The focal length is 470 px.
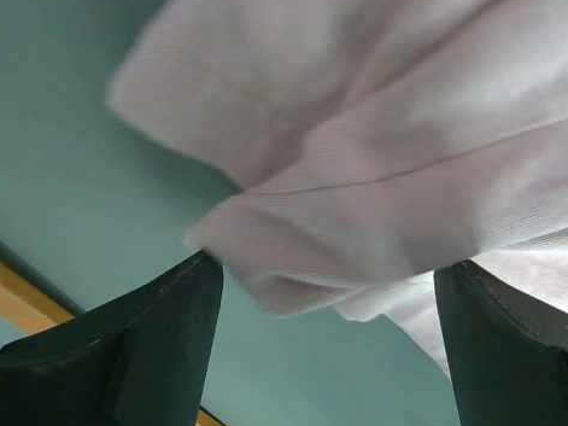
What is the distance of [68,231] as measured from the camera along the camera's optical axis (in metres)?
0.20

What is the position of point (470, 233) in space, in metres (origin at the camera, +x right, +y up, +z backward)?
(0.048, -0.005, -0.119)

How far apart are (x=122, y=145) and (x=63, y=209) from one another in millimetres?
47

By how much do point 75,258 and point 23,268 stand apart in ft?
0.09

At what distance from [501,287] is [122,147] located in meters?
0.12

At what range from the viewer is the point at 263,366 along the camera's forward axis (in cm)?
24.1

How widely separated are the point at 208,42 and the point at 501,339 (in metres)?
0.10

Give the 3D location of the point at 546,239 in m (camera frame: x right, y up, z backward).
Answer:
(0.077, -0.008, -0.131)

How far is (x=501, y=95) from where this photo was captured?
0.349ft

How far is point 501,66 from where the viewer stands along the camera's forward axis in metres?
0.10

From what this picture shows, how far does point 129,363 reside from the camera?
8.5 centimetres

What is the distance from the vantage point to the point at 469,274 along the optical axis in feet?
0.37

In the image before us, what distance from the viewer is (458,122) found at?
11.2 cm

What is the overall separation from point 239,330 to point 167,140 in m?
0.11

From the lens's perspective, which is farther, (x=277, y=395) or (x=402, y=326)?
(x=277, y=395)

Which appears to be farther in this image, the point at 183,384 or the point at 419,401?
the point at 419,401

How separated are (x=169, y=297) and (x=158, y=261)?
0.317 ft

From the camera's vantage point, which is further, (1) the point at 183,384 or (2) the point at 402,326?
(2) the point at 402,326

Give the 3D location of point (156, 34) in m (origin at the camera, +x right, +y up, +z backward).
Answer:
(-0.032, 0.045, -0.121)

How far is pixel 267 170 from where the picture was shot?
14.8cm

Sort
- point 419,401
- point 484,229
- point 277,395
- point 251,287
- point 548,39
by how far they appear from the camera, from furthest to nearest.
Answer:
1. point 277,395
2. point 419,401
3. point 251,287
4. point 484,229
5. point 548,39

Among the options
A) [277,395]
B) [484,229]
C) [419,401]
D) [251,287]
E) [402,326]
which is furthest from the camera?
[277,395]

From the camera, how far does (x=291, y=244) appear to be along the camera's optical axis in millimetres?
135
